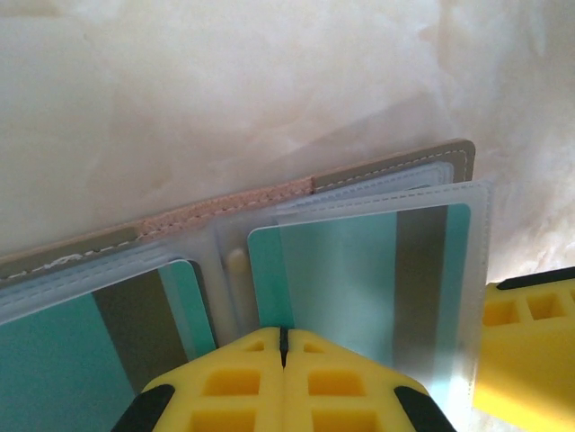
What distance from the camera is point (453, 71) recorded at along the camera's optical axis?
108mm

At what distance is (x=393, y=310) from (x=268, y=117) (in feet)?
0.198

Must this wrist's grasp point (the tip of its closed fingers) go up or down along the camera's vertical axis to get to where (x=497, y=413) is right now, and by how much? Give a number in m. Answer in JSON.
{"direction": "down", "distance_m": 0.026}

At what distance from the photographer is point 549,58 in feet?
0.424

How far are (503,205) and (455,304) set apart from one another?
7.1cm

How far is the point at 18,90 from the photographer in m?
0.060

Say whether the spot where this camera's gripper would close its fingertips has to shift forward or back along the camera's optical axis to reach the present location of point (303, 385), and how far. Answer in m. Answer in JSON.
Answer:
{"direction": "back", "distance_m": 0.030}

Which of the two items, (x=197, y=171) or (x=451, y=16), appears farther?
(x=451, y=16)

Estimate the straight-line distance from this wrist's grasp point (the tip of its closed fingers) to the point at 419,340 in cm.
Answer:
3.9

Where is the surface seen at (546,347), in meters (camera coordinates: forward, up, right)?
(0.094, -0.035, 0.071)

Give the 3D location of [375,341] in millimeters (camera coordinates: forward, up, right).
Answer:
(99, -34, 26)

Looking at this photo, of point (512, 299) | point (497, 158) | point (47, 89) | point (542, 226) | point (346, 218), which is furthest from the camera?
point (542, 226)

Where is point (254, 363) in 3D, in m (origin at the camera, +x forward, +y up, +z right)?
(0.071, -0.029, -0.005)

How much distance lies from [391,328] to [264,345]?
3.8 cm

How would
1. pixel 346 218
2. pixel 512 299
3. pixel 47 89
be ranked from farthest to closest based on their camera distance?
pixel 512 299 > pixel 346 218 > pixel 47 89

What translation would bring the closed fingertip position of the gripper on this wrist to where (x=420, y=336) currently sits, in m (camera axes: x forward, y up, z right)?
(0.006, 0.001, 0.038)

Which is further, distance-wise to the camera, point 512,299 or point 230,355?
point 512,299

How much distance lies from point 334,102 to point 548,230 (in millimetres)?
144

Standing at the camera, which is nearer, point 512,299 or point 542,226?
point 512,299

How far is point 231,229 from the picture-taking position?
86mm

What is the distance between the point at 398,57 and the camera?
0.317 ft

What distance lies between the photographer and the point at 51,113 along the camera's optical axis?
6.3 cm

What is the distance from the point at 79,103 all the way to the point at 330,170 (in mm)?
60

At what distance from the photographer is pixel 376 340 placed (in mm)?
99

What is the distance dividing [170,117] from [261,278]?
43mm

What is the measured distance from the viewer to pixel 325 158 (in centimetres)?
9.5

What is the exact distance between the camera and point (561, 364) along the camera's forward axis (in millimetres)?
94
